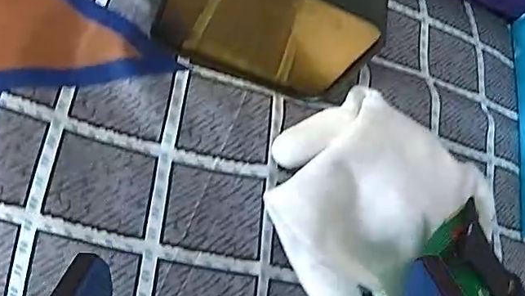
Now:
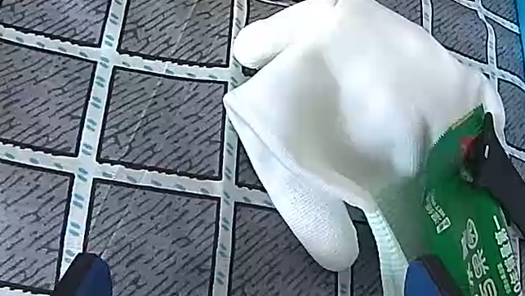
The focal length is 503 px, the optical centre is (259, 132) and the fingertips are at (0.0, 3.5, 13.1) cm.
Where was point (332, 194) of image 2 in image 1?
[347, 275]
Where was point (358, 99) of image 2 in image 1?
[372, 199]
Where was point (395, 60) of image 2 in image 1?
[404, 165]
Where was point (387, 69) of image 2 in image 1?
[397, 174]
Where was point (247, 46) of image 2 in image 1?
[283, 149]
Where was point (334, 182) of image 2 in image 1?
[348, 267]
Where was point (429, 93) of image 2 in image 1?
[430, 193]
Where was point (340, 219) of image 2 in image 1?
[352, 294]
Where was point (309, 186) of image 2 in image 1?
[328, 269]
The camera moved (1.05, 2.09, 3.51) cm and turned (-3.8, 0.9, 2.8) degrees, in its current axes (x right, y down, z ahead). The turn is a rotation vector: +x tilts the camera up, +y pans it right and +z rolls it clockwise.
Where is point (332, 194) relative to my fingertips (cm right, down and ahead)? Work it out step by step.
Match in image 1: (347, 275)
Lens distortion: too large to triangulate
Depth ≈ 13.9 cm
Right of the camera = (x − centre x) × depth ÷ focal length = (332 − 259) × 13.9 ÷ 503 = 2.0 cm
Down from the camera = (y − centre y) × depth ÷ focal length = (194 − 132) × 13.9 ÷ 503 = 1.7 cm
From the fingertips = (right, down, depth) − fingertips = (2.0, 1.7, 13.9) − (0.0, 3.5, 13.1) = (2.0, -1.8, 0.8) cm
If I closed now, would that point be between the fingertips? maybe
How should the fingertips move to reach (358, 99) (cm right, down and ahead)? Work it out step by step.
Match in image 1: (372, 199)
Lens distortion: small
Without the rotation = (372, 199) rotated by (3.8, -0.9, -2.8) degrees = (365, 160)
Disparity in y = 160 − 99 = 61 px
Pixels from centre = 160 − 132 = 28 px
Depth = (focal length × move down − pixels from centre × move ahead) ÷ disparity = (503 × 2.09 − 28 × 3.51) ÷ 61 = (1051.27 − 98.28) ÷ 61 = 952.99 ÷ 61 = 15.6 cm
Right of the camera = (x − centre x) × depth ÷ focal length = (358 − 259) × 15.6 ÷ 503 = 3.1 cm
Down from the camera = (y − centre y) × depth ÷ focal length = (99 − 132) × 15.6 ÷ 503 = -1.0 cm
From the fingertips = (right, down, depth) − fingertips = (3.1, -1.0, 15.6) − (0.0, 3.5, 13.1) = (3.1, -4.5, 2.5) cm
If I closed now, would that point be between the fingertips? no
